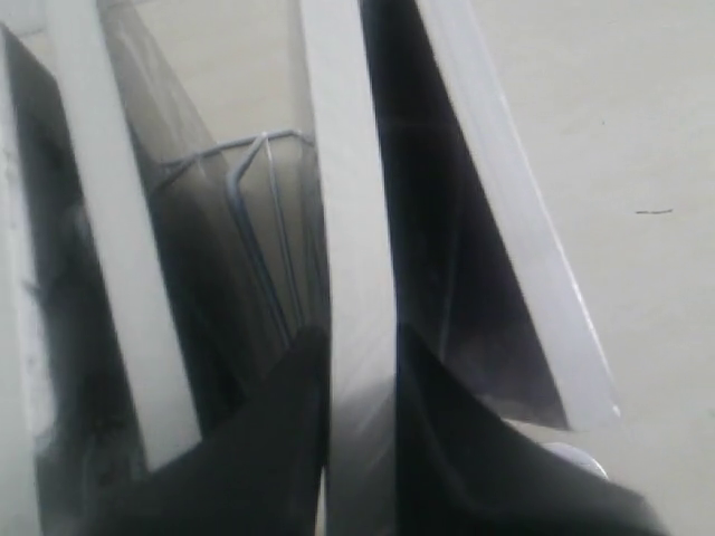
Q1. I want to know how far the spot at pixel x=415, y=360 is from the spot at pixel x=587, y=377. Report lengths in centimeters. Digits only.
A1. 3.3

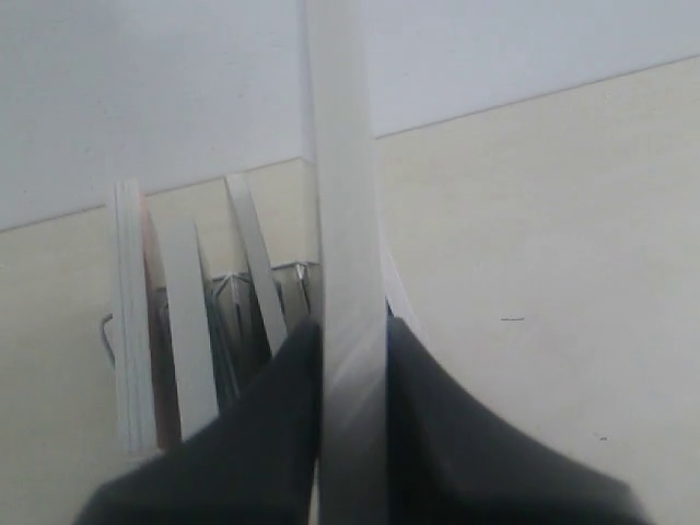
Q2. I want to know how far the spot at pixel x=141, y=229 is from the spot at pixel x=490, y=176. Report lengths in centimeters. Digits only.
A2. 40.2

